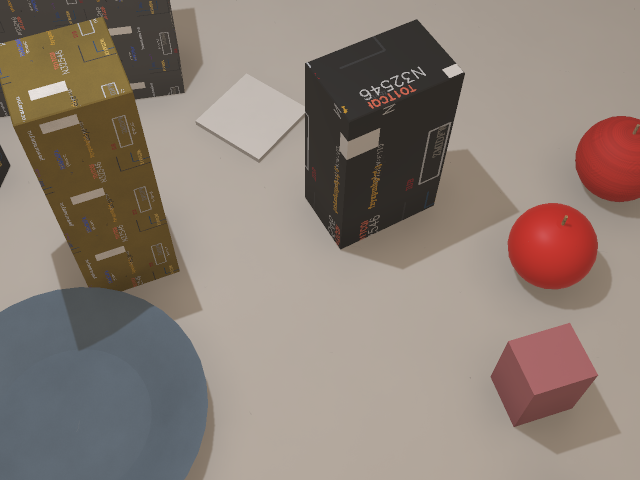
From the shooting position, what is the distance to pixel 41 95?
1.568 ft

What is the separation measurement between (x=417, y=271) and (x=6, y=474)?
0.347 m

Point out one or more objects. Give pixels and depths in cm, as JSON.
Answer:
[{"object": "block", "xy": [542, 374], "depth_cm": 55.1}, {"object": "tile", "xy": [252, 117], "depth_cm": 74.6}]

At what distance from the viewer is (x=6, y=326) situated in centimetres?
61.2

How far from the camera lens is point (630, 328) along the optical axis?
2.105 feet

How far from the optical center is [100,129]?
1.626 feet

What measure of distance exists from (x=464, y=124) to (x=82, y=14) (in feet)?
1.155

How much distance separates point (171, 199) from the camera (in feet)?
2.302

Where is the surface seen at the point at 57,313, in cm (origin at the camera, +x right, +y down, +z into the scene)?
(-20.3, 5.7, 62.2)

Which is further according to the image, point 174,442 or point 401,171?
point 401,171

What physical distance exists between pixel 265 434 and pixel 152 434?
8.2 cm

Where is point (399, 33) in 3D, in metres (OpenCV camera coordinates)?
(0.058, -0.150, 0.584)

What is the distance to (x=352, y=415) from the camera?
599 mm

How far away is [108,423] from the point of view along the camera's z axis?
58.9cm

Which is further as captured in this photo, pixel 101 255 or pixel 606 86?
pixel 606 86

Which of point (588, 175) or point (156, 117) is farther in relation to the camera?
point (156, 117)

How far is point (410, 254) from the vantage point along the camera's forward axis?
2.216 ft

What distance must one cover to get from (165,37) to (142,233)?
20.3 centimetres
